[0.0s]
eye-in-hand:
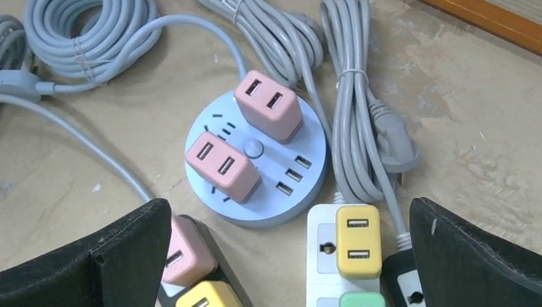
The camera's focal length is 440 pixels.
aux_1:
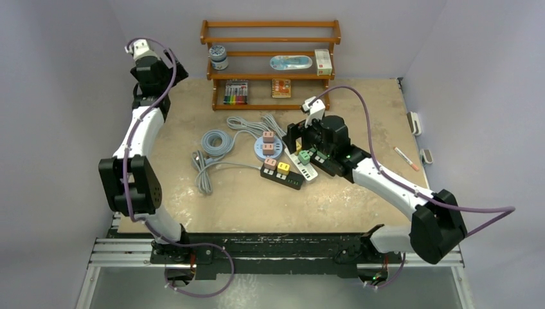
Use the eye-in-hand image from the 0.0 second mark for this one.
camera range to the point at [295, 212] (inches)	12.6
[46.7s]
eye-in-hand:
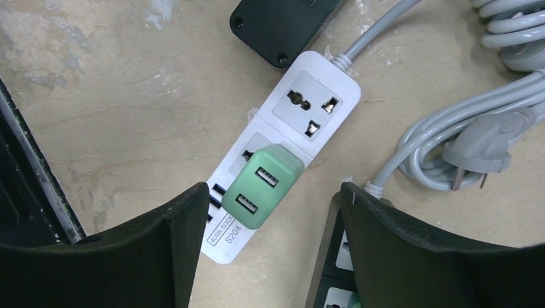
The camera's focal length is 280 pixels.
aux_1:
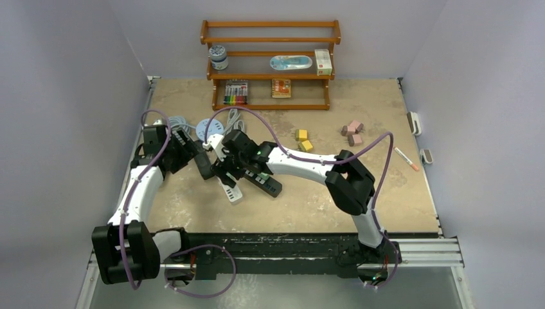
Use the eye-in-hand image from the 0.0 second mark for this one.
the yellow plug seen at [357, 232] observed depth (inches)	9.8
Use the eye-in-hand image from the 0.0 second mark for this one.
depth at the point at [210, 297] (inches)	9.9
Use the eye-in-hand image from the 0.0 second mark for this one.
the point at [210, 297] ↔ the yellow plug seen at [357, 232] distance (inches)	3.7
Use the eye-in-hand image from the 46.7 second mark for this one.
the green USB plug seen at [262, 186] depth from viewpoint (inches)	5.6
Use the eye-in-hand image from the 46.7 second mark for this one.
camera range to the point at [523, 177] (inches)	8.1
